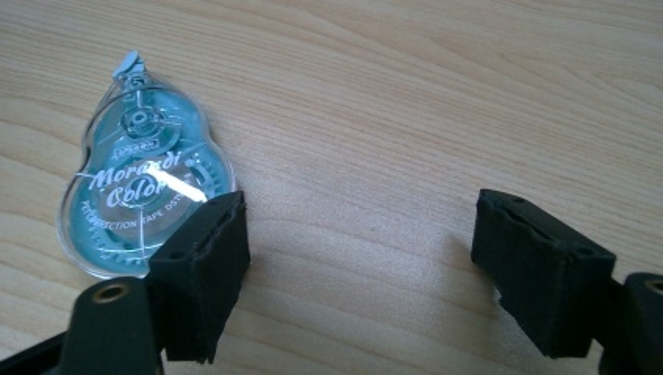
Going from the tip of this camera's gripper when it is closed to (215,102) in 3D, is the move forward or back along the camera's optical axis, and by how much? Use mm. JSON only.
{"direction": "forward", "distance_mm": 27}

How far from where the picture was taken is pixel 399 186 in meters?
0.119

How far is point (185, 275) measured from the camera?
5.9cm

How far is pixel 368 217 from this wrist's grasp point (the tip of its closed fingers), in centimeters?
0.5

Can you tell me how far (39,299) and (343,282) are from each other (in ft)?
0.294

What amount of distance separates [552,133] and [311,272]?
0.350 feet

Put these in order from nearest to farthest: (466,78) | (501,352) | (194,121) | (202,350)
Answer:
1. (202,350)
2. (501,352)
3. (194,121)
4. (466,78)

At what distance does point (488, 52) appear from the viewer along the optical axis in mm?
154

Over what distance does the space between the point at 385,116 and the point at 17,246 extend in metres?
0.133

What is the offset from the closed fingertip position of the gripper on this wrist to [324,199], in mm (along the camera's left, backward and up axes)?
(11, -5, 2)

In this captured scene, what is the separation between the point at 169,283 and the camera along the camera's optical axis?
0.195 ft

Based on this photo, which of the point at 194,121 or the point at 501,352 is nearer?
the point at 501,352

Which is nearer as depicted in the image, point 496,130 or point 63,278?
point 63,278

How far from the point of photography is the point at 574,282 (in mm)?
62

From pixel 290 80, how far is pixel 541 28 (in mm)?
124

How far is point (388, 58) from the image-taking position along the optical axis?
0.152 metres

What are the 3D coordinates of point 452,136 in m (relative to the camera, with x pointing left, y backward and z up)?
(-0.047, -0.130, 0.019)

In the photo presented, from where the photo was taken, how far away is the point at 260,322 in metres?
0.097

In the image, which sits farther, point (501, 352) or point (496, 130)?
point (496, 130)

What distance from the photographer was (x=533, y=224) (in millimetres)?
71

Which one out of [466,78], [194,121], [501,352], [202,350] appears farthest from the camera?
[466,78]

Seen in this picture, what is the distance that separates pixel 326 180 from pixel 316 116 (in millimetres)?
30

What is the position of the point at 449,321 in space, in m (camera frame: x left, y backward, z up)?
(-0.034, -0.098, -0.039)

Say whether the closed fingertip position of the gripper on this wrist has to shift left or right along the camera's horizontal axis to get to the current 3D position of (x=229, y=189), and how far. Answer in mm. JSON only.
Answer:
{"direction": "left", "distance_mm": 42}

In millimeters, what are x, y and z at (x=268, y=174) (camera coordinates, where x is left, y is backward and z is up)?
(22, -122, 5)

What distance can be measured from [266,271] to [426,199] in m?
0.058

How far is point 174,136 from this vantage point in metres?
0.116
